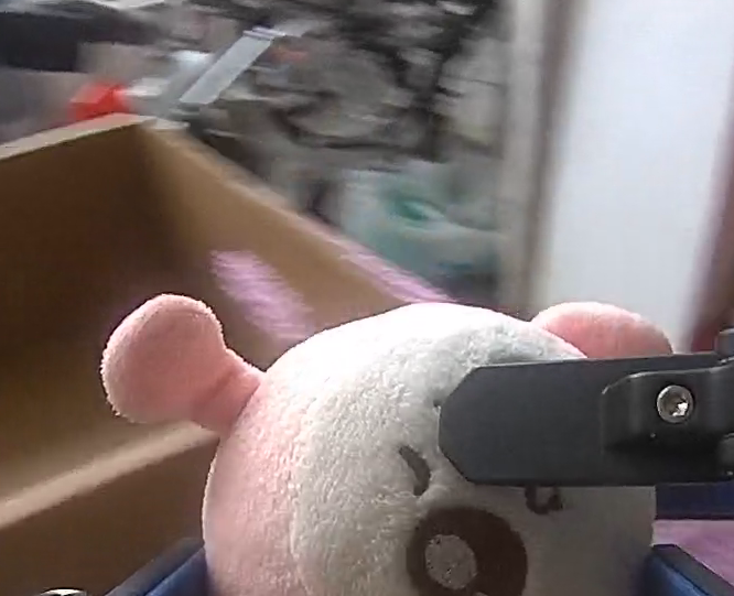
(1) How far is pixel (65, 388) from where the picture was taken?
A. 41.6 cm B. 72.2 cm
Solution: A. 41.6 cm
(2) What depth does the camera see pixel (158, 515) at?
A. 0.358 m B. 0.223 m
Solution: B. 0.223 m
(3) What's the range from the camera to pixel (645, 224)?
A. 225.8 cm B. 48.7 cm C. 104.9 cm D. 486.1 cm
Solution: C. 104.9 cm
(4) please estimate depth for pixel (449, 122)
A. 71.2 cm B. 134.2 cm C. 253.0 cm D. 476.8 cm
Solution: B. 134.2 cm
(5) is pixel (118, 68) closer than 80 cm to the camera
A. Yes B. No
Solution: B. No
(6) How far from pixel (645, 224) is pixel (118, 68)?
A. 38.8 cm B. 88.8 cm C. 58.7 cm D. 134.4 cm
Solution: B. 88.8 cm
